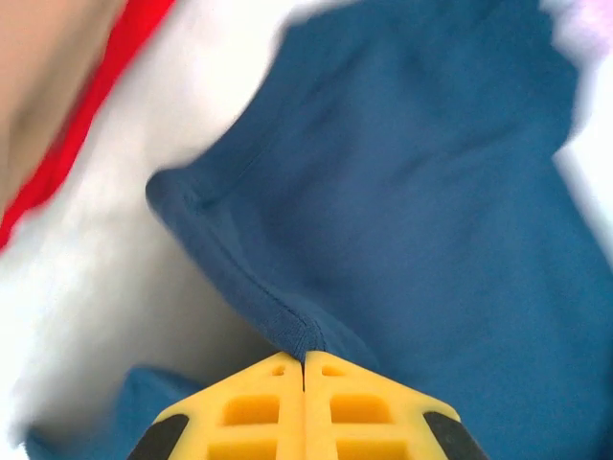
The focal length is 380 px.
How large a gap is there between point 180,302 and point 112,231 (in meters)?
0.054

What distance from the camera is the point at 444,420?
6.1cm

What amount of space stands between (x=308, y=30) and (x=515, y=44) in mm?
183

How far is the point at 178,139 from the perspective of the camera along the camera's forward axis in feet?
0.710

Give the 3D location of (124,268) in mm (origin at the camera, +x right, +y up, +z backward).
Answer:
(-96, -21, -205)

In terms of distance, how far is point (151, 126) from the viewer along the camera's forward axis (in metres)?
0.210

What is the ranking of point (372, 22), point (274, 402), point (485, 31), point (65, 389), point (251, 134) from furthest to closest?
point (485, 31) > point (372, 22) > point (251, 134) > point (65, 389) > point (274, 402)

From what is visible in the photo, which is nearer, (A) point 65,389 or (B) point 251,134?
(A) point 65,389

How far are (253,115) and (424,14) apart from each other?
0.518 ft

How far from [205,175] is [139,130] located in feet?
0.142

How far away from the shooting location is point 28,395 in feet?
0.612

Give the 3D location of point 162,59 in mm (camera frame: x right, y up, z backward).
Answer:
(-79, 98, -212)

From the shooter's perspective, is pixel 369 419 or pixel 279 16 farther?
pixel 279 16

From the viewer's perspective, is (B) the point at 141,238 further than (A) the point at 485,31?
No

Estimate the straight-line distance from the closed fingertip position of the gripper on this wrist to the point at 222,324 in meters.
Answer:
0.145

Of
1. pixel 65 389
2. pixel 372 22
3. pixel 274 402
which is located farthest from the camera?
pixel 372 22

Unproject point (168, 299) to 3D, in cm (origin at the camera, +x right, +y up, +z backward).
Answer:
(-7.6, -3.9, -21.5)

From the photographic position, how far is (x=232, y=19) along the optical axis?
9.04 inches

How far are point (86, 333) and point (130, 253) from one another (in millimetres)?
47

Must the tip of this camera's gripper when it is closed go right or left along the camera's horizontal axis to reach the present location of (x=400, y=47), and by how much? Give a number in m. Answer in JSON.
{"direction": "right", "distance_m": 0.072}

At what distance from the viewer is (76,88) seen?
0.529 ft

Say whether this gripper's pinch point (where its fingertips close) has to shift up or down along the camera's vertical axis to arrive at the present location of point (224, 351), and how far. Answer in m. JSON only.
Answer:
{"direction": "down", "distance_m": 0.038}

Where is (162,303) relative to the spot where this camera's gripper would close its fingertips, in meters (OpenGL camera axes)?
(-0.080, -0.006, -0.121)

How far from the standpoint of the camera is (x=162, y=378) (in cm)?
20.7

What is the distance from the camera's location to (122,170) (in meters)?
0.204

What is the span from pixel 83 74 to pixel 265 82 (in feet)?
0.354

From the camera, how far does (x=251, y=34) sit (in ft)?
0.770
